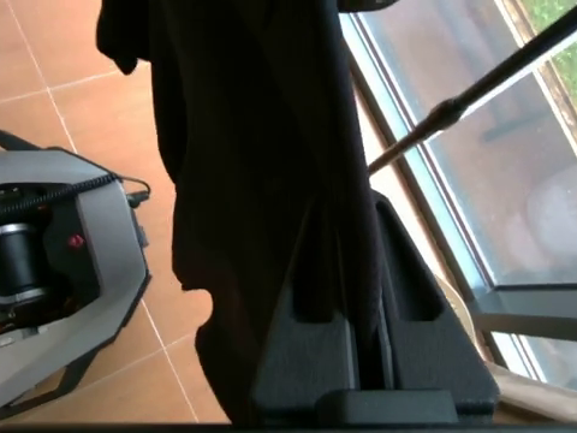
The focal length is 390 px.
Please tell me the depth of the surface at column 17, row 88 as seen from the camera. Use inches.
The surface at column 17, row 88 sits about 45.1 inches away.
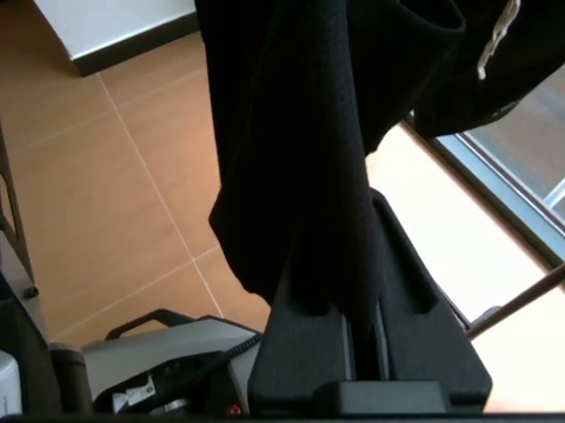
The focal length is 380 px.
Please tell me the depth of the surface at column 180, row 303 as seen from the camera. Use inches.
The surface at column 180, row 303 sits about 47.4 inches away.
